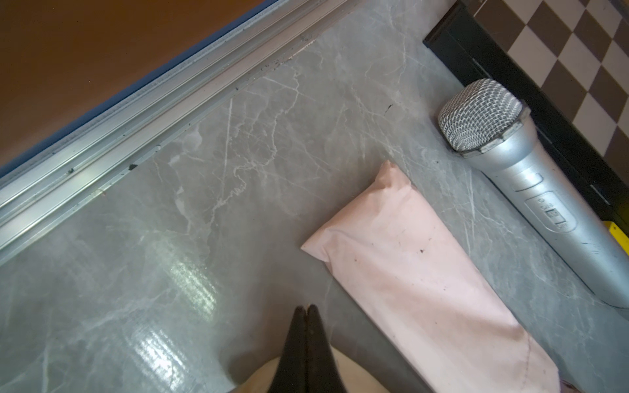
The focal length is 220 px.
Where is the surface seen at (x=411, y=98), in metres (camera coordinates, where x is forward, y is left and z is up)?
(0.186, -0.088, 0.075)

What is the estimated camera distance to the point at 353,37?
0.183 meters

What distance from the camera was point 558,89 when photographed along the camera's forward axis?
16.9 centimetres

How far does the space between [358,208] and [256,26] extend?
0.632 ft

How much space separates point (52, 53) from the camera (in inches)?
6.43

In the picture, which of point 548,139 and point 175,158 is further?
point 548,139

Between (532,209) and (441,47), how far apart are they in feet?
0.469

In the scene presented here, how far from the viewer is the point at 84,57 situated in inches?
6.60

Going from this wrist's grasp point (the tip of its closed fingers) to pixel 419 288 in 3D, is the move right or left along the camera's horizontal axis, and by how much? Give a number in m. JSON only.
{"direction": "right", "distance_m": 0.074}

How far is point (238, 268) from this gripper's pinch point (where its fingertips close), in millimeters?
62

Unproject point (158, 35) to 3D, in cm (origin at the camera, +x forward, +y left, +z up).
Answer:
(18.3, 12.3, 12.3)

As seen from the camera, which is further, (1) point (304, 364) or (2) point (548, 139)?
(2) point (548, 139)

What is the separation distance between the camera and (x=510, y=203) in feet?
0.631

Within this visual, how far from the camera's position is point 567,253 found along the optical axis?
0.177 meters

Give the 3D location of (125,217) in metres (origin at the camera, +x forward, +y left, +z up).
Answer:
(0.130, 0.108, -0.013)

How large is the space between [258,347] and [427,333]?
0.104m

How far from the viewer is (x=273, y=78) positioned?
0.535ft

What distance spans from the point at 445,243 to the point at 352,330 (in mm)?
83

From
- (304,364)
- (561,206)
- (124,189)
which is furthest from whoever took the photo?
(561,206)

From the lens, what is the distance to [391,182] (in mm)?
140

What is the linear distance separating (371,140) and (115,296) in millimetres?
190

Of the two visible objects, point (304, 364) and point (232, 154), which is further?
point (232, 154)

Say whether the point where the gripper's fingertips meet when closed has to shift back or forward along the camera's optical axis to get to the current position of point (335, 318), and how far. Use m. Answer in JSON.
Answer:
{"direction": "forward", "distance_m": 0.052}

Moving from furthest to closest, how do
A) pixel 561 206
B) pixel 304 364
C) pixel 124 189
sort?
pixel 561 206 > pixel 124 189 > pixel 304 364

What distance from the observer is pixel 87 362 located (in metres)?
0.117

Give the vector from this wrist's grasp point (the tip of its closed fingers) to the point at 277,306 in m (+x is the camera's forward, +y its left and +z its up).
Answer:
(0.045, 0.019, -0.017)

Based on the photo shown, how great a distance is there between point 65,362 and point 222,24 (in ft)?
0.819
